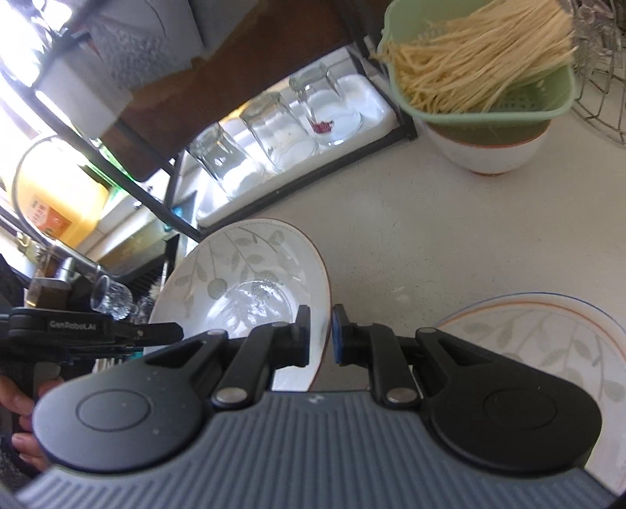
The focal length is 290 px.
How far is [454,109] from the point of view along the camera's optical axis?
175 mm

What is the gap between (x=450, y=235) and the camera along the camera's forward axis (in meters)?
0.221

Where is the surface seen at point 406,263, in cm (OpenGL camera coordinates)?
(7.3, -1.8, -22.8)

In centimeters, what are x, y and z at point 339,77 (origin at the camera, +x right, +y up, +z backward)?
(3.0, 22.1, -34.7)

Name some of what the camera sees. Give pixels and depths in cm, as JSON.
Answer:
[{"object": "bench", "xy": [411, 235], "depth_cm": 23.8}]

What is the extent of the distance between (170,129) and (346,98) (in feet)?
0.726

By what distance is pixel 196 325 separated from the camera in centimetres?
21.1

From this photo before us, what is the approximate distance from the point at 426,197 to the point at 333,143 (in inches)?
4.91

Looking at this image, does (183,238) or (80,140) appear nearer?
(80,140)

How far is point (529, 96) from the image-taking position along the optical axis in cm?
14.4

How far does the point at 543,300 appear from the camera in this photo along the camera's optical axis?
124mm

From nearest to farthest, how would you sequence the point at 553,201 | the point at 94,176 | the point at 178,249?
the point at 553,201 < the point at 178,249 < the point at 94,176

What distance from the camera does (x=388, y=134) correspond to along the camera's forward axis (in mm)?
293

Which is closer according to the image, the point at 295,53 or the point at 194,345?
the point at 194,345

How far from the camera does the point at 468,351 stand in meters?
0.071

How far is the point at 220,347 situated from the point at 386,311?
161 mm

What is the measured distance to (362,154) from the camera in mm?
302

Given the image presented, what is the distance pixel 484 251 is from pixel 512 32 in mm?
167
